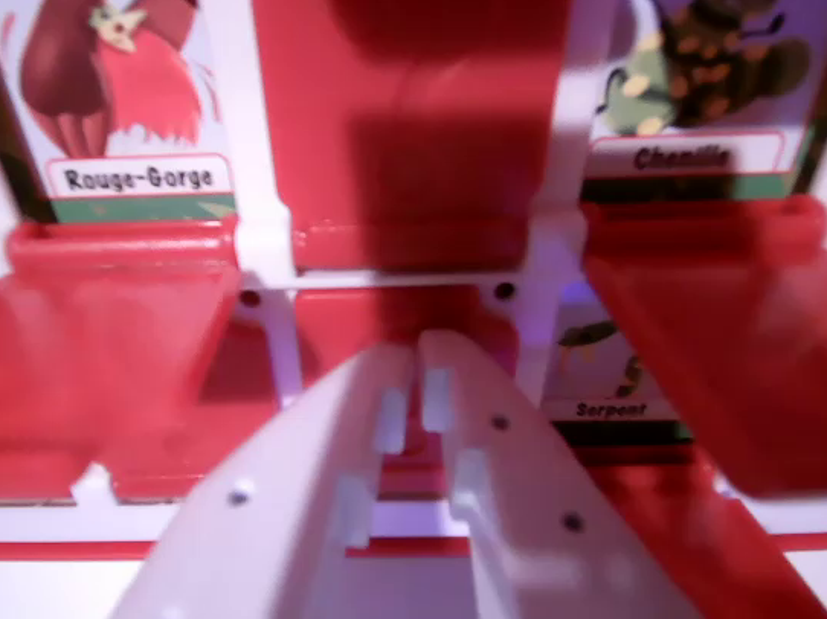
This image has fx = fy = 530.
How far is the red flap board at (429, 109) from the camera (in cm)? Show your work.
Real size ~ 2.8 cm
Opposite edges: (267, 109), (551, 109)
Apparent size = 551 - 267 = 284 px
Depth = focal length * real size / apparent size = 530 * 2.8 / 284 = 5.2 cm
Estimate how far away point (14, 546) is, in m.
0.092
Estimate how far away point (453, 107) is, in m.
0.052
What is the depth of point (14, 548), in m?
0.092
